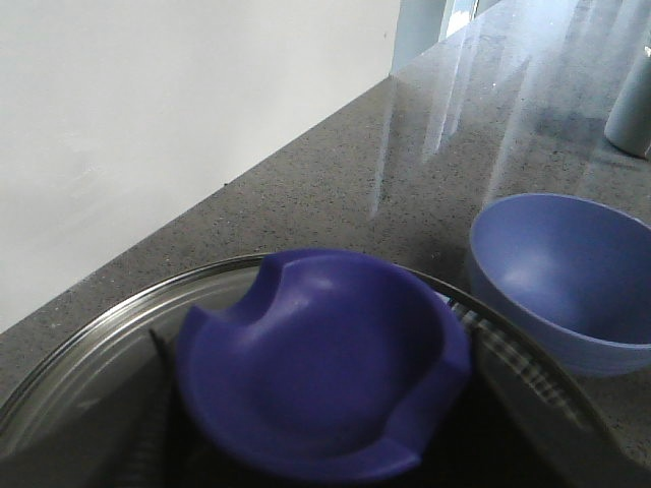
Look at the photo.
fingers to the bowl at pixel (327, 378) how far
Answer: Distance is 1.1 cm.
